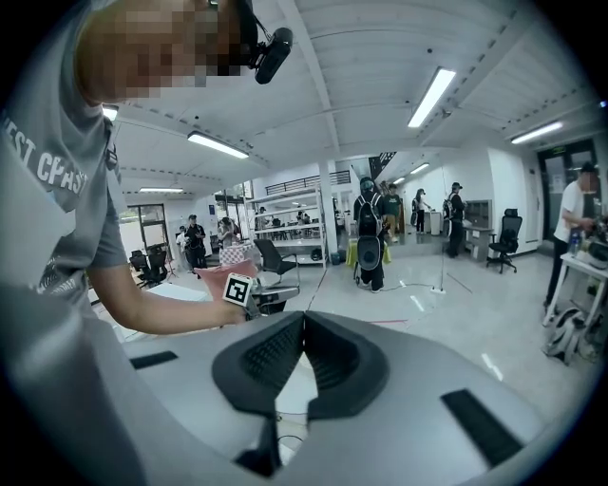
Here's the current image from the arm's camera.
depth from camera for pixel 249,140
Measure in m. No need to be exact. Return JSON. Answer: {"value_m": 1.9}
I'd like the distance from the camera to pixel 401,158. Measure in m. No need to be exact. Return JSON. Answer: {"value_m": 2.6}
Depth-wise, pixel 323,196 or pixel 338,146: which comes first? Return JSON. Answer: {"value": "pixel 338,146"}
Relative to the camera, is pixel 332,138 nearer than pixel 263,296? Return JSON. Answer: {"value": false}
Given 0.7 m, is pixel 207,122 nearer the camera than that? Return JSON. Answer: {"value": false}
